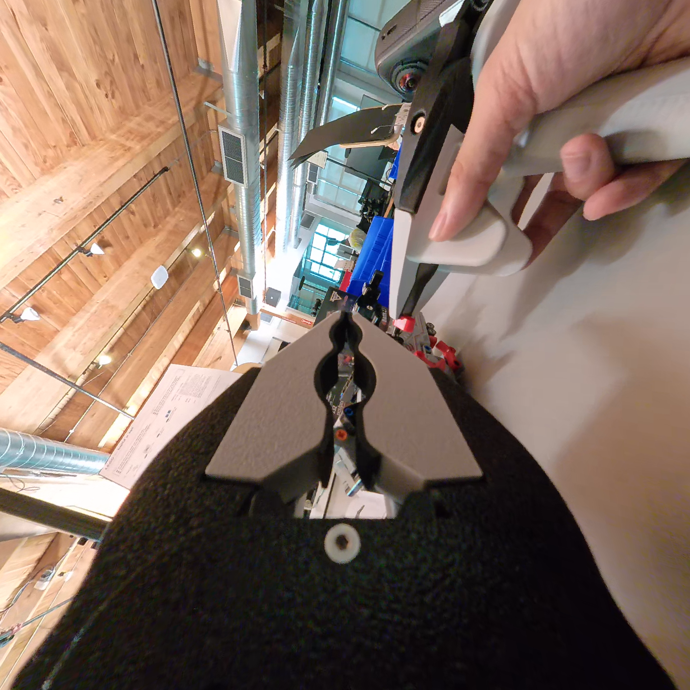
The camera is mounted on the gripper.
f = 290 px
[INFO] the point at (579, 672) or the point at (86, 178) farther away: The point at (86, 178)
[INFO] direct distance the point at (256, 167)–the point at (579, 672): 4.92 m
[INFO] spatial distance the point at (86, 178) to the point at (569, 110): 3.53 m
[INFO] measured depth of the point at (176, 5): 2.98 m
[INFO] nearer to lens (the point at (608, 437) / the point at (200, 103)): The point at (608, 437)
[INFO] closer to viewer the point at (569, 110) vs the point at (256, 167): The point at (569, 110)
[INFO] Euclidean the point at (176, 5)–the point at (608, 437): 4.90 m
